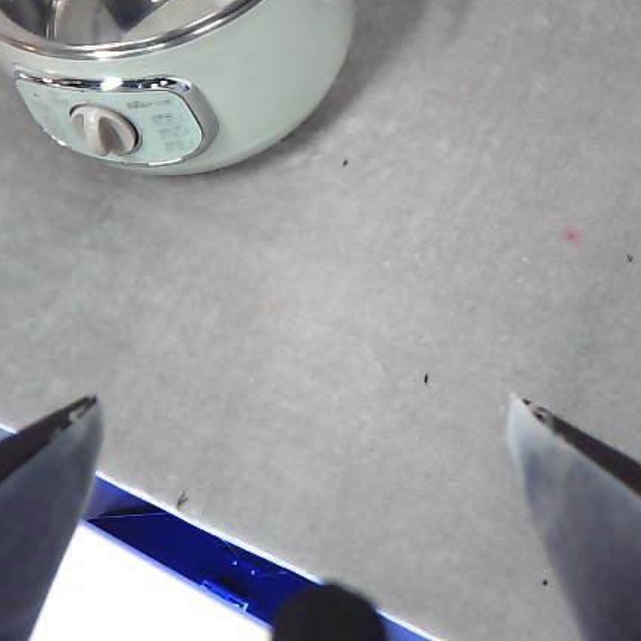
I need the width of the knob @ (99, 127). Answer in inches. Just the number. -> 1.5
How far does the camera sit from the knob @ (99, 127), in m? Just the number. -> 0.384
